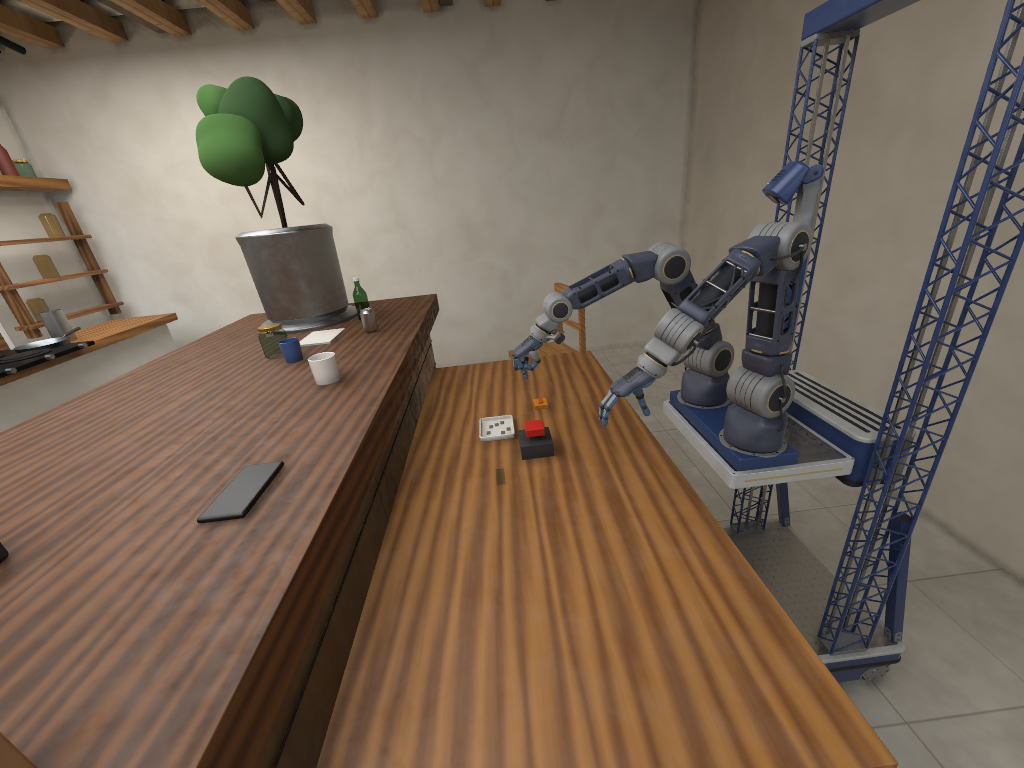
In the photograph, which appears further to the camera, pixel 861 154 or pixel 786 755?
pixel 861 154

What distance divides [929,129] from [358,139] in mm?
3779

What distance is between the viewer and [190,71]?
333.6 centimetres

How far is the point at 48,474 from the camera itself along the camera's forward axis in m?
1.008

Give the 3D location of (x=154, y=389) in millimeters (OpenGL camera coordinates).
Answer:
(-1306, -20, -1506)

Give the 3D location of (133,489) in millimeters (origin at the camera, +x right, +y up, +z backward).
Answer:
(-836, -233, -910)

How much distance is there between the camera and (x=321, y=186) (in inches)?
146.62

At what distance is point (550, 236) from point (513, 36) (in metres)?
1.596

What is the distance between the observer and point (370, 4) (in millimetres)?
3072

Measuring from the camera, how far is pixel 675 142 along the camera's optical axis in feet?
12.394

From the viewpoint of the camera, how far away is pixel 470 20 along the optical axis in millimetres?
3328

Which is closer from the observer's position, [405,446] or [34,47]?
[405,446]

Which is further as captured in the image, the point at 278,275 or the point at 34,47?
the point at 34,47

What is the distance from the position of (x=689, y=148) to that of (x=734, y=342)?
186.9 cm

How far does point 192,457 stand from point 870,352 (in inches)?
116.50

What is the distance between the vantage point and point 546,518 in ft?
3.368

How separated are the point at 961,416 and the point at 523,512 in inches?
81.35

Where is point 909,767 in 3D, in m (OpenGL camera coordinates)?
(1.132, -1.092, -1.173)

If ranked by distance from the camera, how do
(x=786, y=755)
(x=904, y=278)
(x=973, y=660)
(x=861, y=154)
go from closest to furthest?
(x=786, y=755), (x=973, y=660), (x=904, y=278), (x=861, y=154)

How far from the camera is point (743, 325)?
3.284 metres

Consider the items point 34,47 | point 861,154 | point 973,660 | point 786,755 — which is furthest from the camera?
point 34,47

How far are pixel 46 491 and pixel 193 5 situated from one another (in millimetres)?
4073

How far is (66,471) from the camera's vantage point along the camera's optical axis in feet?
3.323
